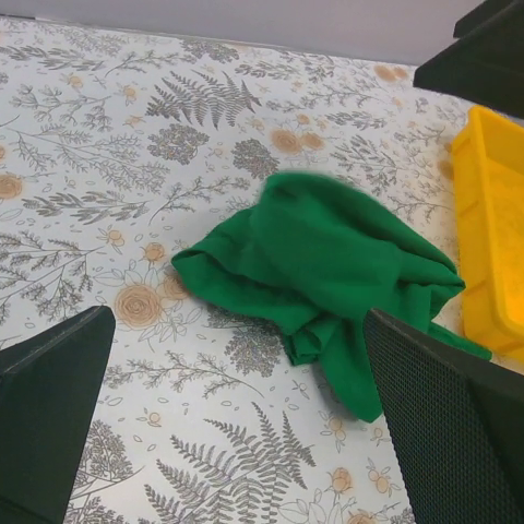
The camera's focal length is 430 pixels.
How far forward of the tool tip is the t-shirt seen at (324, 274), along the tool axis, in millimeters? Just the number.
143
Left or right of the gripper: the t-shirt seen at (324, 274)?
right
